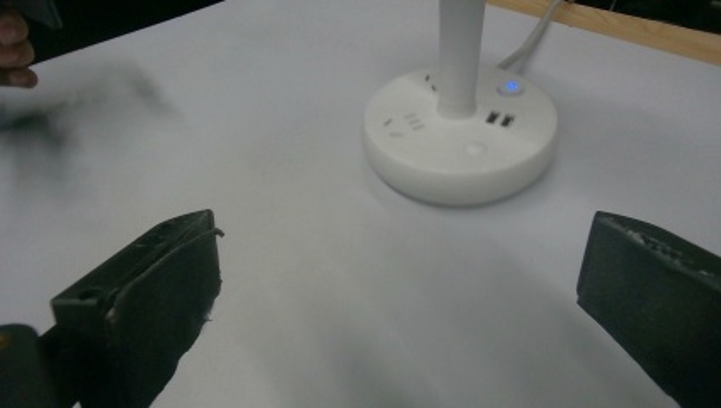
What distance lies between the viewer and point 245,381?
162 mm

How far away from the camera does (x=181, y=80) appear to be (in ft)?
1.182

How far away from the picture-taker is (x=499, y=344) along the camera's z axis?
0.523ft

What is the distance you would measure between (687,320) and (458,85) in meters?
0.165

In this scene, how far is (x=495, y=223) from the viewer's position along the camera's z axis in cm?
20.1

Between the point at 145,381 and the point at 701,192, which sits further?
the point at 701,192

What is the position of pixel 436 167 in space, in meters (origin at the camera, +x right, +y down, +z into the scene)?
(0.040, -0.020, 0.194)

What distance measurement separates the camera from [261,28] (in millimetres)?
424

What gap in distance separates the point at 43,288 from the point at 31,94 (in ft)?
0.923

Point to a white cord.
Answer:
[538,33]

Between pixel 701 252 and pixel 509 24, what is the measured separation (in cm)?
35.5

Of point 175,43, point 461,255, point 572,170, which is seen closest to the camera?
point 461,255

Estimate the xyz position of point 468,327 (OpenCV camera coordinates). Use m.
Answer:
(0.049, 0.055, 0.166)

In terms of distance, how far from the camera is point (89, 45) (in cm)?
47.0

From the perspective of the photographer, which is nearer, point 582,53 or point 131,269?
point 131,269

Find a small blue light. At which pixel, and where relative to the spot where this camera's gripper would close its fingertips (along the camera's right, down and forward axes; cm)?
(510, 85), offset (8.7, -8.3, 11.9)

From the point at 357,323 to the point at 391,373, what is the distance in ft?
0.089

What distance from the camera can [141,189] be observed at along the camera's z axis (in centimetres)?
25.8

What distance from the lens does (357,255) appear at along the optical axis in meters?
0.198
